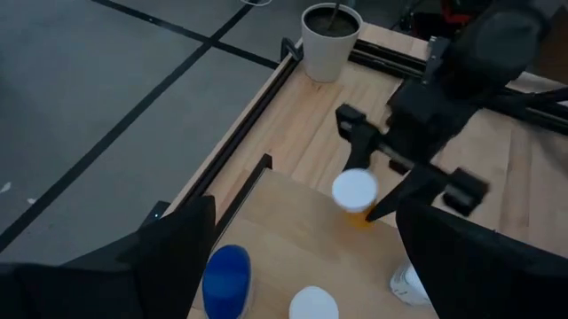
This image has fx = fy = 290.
(1) Can you tell how far the surface at (224, 41) is from the camera?
1: 21.9 inches
2: 166.3 inches
3: 84.6 inches
4: 43.1 inches
Solution: 3
(2) Say how much deeper the blue bottle @ (225, 279) sits than the surface at (193, 278).
1: 14.9 inches
2: 6.1 inches
3: 9.6 inches
Solution: 2
(3) Please report the distance between the lens and the surface at (509, 92).
1: 27.4 inches
2: 14.2 inches
Solution: 1
(4) Depth to the surface at (145, 58), please.
1: 176.9 inches
2: 118.3 inches
3: 79.1 inches
Solution: 3
(5) How far off is the surface at (288, 291) from whoever took this picture?
1: 5.0 inches
2: 3.2 inches
3: 12.9 inches
4: 8.1 inches
Solution: 3
